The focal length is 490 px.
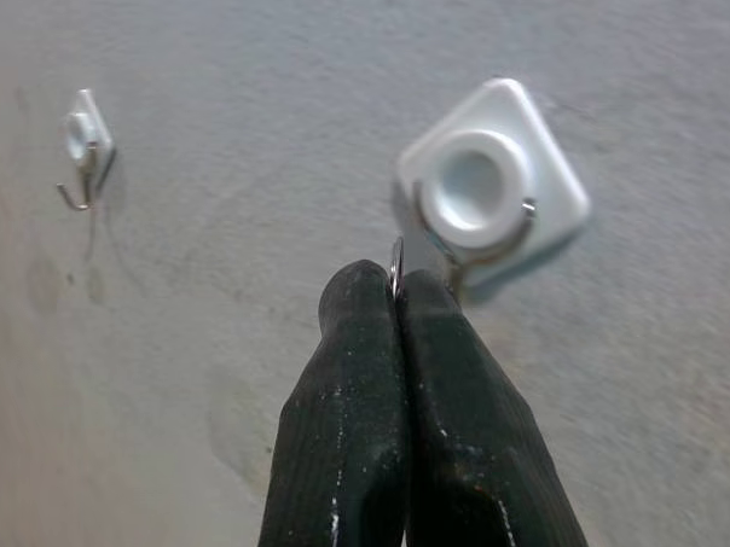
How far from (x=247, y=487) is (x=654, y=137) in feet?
0.721

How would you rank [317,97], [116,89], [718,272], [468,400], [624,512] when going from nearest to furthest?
[468,400], [718,272], [624,512], [317,97], [116,89]

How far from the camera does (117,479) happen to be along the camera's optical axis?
0.340m

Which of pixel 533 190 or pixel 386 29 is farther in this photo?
pixel 386 29

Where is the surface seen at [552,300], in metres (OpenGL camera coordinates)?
(0.047, -0.007, -0.124)

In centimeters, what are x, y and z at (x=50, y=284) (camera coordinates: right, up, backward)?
(-22.3, -0.8, -34.8)

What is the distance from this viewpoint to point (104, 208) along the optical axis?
0.272m

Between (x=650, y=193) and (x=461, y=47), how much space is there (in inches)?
2.33

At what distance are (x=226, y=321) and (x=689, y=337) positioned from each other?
6.88 inches

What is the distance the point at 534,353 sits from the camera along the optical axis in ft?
0.422

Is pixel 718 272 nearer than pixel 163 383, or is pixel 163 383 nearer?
pixel 718 272

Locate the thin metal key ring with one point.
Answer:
(397, 257)

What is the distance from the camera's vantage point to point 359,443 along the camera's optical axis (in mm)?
56

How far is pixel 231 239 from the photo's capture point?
20.6 cm

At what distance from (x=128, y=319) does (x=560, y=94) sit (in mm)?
256

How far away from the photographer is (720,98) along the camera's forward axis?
3.78 inches

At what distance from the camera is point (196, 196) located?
0.710 feet

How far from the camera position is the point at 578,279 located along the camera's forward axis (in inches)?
4.71
